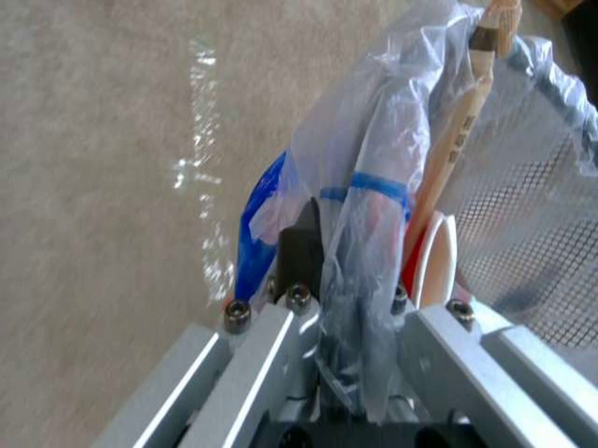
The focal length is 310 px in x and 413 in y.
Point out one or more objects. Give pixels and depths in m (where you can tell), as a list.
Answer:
- wooden stick (464, 118): 0.124 m
- clear bag (367, 174)

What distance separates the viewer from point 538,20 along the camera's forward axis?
1.595m

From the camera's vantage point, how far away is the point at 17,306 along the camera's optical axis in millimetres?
334

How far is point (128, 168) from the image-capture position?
0.422 m

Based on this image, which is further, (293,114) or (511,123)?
(293,114)

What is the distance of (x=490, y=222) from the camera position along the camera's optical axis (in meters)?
0.193

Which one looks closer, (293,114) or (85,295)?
(85,295)

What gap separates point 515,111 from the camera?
0.475ft

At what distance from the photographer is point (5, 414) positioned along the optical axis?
1.029ft

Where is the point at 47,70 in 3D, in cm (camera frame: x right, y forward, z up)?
(-33.2, 39.5, 15.2)

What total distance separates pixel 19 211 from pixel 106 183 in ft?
0.302

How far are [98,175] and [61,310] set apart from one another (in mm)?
135

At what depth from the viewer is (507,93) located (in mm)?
137

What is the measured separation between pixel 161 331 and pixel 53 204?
0.577 feet

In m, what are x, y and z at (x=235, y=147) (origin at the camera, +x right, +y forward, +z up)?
(-0.109, 0.515, 0.097)

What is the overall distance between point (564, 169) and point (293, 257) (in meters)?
0.154

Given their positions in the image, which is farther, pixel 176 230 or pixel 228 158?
pixel 228 158

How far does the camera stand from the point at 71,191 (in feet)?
1.252
